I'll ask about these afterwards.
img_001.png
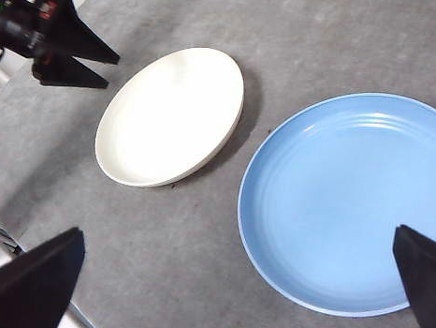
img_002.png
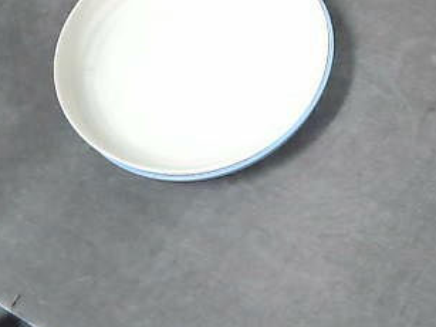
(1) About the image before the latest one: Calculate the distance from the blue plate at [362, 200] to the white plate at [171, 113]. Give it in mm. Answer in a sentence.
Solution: The distance of the blue plate at [362, 200] from the white plate at [171, 113] is about 268 mm.
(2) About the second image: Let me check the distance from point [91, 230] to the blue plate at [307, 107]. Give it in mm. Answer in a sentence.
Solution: The segment joining point [91, 230] and the blue plate at [307, 107] has a length of 176 mm.
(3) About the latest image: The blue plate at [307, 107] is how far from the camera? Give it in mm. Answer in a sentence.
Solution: The distance between the lens and the blue plate at [307, 107] is 439 mm.
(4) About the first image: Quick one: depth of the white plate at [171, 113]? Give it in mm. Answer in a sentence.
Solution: From where the picture was taken, the white plate at [171, 113] is about 529 mm away.
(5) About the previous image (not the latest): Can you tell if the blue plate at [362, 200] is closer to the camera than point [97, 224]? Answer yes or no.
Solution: yes
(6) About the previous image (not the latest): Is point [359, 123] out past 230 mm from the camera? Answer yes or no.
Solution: yes
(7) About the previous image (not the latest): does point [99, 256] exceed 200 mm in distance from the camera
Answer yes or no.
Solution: yes
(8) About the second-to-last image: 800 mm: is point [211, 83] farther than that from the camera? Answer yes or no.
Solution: no
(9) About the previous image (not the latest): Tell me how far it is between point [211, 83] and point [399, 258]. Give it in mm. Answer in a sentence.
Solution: Taking depth into account, point [211, 83] and point [399, 258] are 420 mm apart.
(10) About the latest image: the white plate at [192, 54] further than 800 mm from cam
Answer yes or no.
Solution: no
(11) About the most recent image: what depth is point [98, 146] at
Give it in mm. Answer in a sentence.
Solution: The depth at point [98, 146] is 449 mm.
